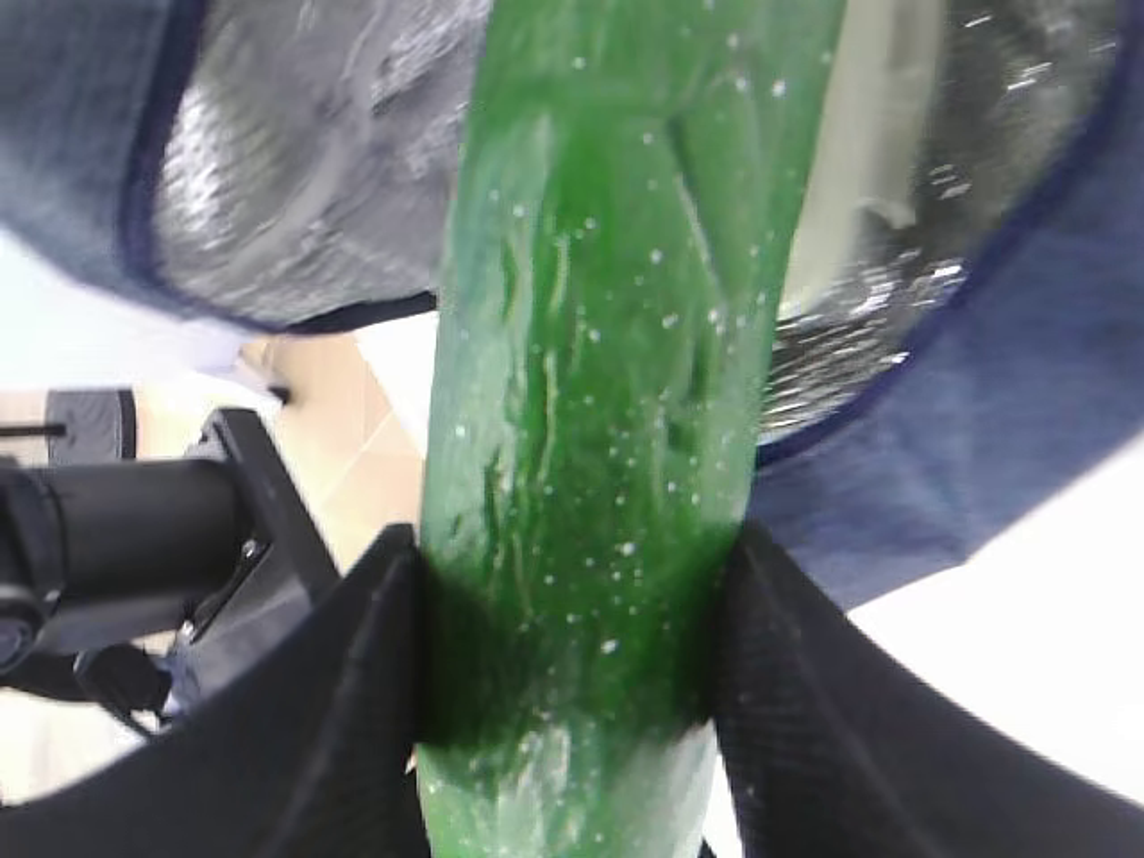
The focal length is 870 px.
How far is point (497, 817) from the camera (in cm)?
10.2
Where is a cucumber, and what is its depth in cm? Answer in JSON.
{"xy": [640, 142], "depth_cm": 8.4}
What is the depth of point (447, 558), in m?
0.100
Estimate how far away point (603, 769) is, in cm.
10.0
